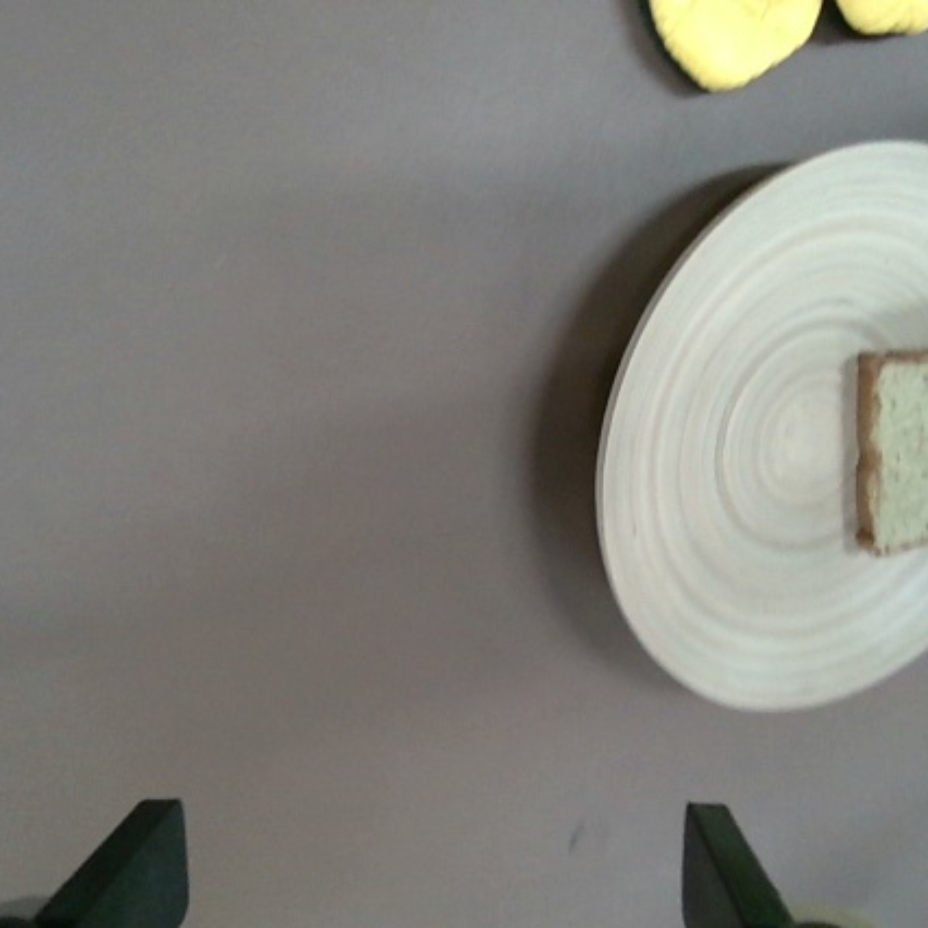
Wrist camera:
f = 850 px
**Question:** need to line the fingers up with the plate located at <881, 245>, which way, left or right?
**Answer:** right

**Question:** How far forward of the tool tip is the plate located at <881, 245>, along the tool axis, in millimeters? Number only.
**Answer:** 279

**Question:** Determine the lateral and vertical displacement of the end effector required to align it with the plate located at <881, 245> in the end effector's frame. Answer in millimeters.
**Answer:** right: 209; up: 184

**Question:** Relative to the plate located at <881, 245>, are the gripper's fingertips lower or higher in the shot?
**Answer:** lower

